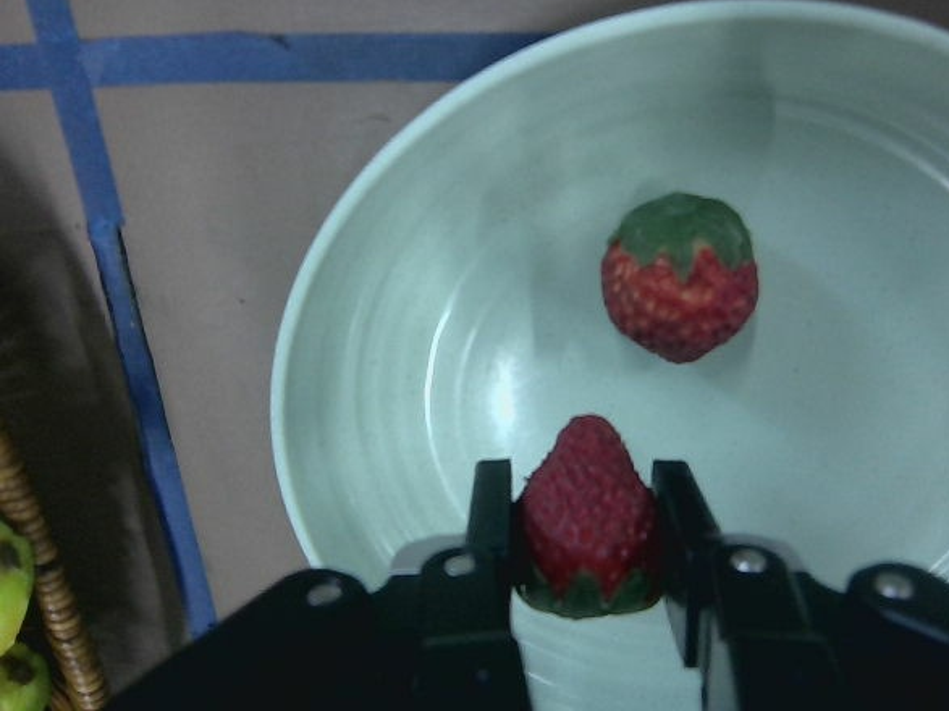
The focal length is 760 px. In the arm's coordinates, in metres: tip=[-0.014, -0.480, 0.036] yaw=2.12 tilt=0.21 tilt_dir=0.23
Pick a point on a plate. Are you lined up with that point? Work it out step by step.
Plate: at (857, 432)
Where the gripper would land: (584, 503)
Gap right in the image ≈ 0.065 m
Gap up in the image ≈ 0.001 m
Image right, in the arm's axes = (cos(yaw), sin(yaw)) = (cos(2.12), sin(2.12)) = (-0.522, 0.853)
Image up, in the arm's axes = (-sin(yaw), cos(yaw)) = (-0.853, -0.522)
Move = gap right · image right + gap up · image up = 0.065 · (-0.522, 0.853) + 0.001 · (-0.853, -0.522) = (-0.035, 0.055) m
Target = tip + move = (-0.014, -0.480) + (-0.035, 0.055) = (-0.049, -0.425) m
Distance to move = √((-0.035)² + 0.055²) = 0.065 m
Lined up (within 0.02 m)? 0.065 ≥ 0.02, so no
